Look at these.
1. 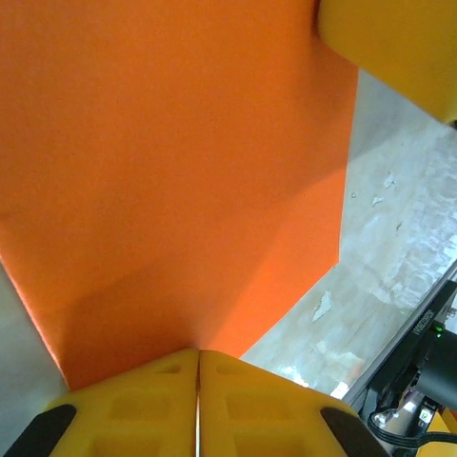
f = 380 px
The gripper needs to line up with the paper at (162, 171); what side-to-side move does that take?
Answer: 0.6 cm to the left
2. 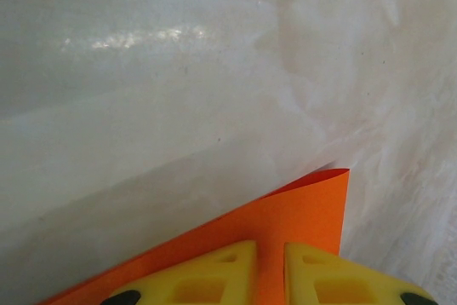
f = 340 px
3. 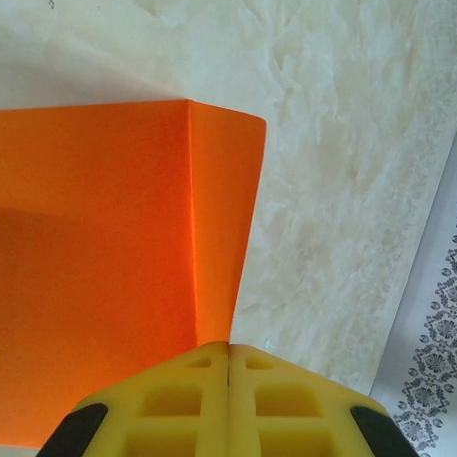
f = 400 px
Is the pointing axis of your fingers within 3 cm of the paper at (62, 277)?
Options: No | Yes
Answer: No
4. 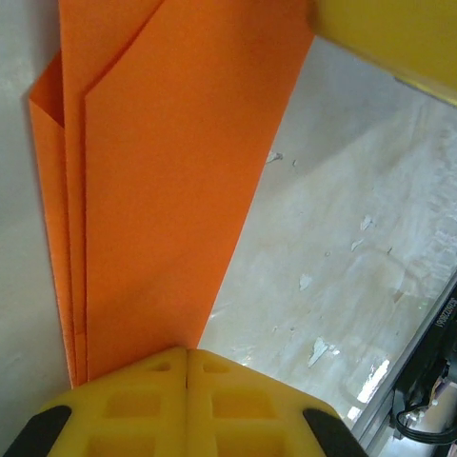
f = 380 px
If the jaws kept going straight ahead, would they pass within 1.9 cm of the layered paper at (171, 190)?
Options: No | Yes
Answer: No
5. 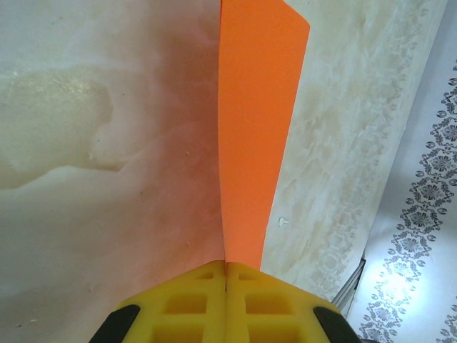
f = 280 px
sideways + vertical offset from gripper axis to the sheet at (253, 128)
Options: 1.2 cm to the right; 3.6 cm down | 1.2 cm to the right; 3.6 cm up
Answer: 1.2 cm to the right; 3.6 cm up
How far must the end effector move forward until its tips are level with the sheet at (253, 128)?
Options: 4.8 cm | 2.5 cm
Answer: 4.8 cm
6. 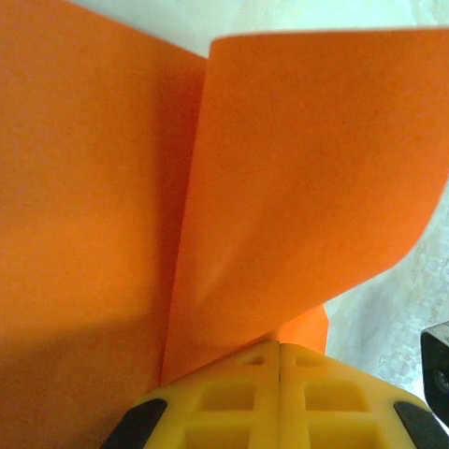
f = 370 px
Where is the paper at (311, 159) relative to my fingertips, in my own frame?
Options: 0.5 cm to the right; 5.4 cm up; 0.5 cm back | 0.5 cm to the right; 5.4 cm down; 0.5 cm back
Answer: 0.5 cm to the right; 5.4 cm up; 0.5 cm back
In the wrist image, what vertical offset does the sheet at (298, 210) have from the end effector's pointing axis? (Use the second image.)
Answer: 0.7 cm up
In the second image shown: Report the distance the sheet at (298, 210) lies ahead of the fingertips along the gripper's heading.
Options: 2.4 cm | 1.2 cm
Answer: 1.2 cm
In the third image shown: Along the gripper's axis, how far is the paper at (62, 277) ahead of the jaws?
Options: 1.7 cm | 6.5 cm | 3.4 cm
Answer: 3.4 cm
